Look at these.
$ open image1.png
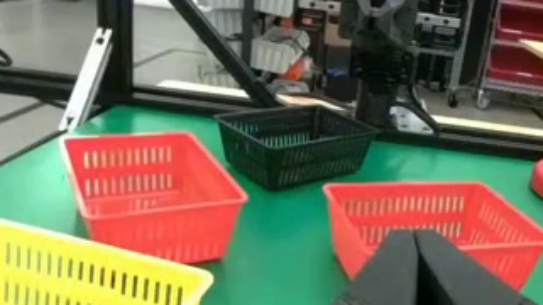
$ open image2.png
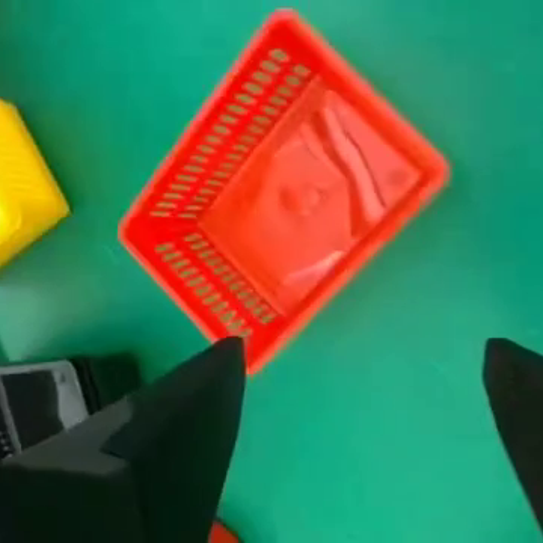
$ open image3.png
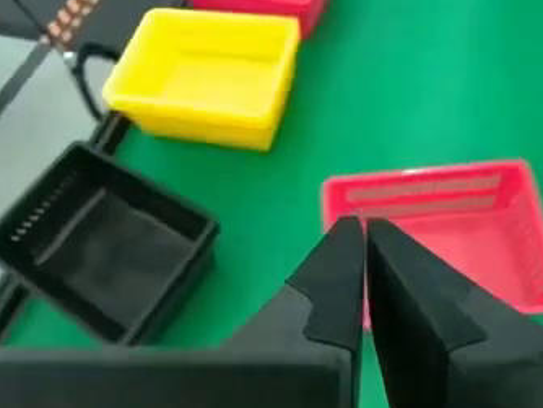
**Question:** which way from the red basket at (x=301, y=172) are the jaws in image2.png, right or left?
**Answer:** right

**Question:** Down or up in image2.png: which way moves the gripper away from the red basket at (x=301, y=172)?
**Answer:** down

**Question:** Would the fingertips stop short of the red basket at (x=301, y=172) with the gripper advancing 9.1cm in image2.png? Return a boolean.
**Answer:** true

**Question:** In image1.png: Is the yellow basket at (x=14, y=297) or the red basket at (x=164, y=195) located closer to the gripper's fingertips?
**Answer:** the yellow basket

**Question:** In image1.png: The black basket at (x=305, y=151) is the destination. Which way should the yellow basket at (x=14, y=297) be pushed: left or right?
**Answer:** right

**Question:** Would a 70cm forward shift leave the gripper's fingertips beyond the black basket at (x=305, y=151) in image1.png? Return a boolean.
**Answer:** true

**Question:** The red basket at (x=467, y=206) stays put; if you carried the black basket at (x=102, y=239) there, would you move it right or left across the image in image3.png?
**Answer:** right

